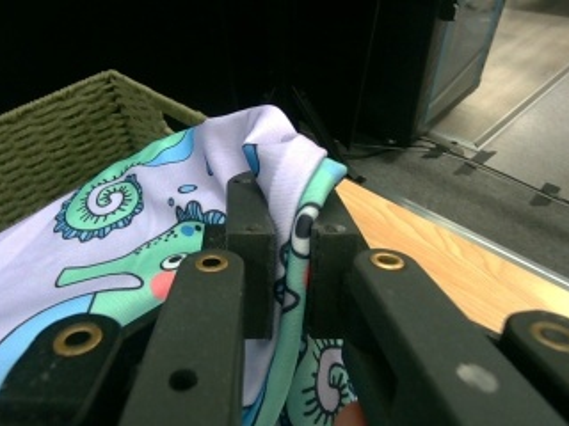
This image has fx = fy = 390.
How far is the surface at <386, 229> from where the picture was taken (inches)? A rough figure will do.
Roughly 17 inches

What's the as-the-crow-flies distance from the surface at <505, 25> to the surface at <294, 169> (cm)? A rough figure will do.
Roughly 307 centimetres

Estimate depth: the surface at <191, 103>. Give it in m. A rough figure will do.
Roughly 1.22 metres

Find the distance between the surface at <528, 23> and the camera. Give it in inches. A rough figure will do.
Roughly 101 inches

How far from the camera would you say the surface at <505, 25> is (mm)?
Roughly 2569 millimetres

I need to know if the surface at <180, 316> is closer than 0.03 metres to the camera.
No

